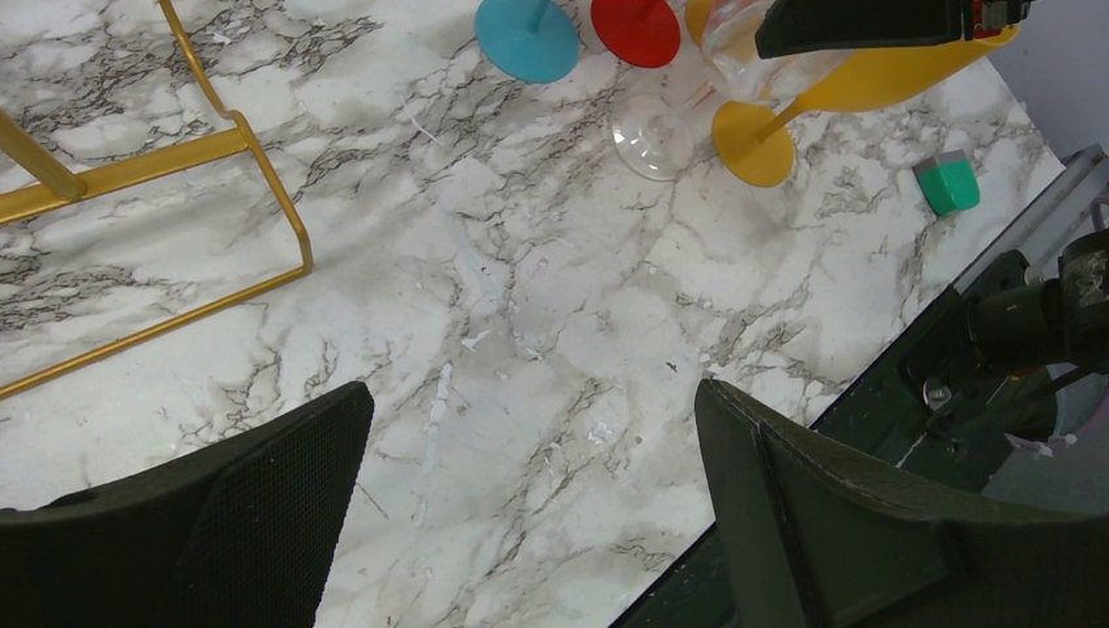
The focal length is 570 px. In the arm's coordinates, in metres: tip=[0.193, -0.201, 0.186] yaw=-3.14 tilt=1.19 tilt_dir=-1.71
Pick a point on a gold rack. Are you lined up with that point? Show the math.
Gold rack: at (67, 186)
Going straight down, the gripper lands at: (439, 443)
Offset right in the picture ~ -0.165 m
Offset up in the picture ~ 0.094 m
Picture right, in the arm's axes = (cos(yaw), sin(yaw)) = (cos(-3.14), sin(-3.14)) = (-1.000, -0.002)
Picture up, in the arm's axes = (-sin(yaw), cos(yaw)) = (0.002, -1.000)
Move = offset right * picture right + offset up * picture up = -0.165 * (-1.000, -0.002) + 0.094 * (0.002, -1.000) = (0.165, -0.094) m
Goal = tip + move = (0.193, -0.201) + (0.165, -0.094) = (0.358, -0.295) m
Distance to move = sqrt(0.165**2 + (-0.094)**2) = 0.190 m
Lined up (within 0.02 m)? 0.190 >= 0.02, so no
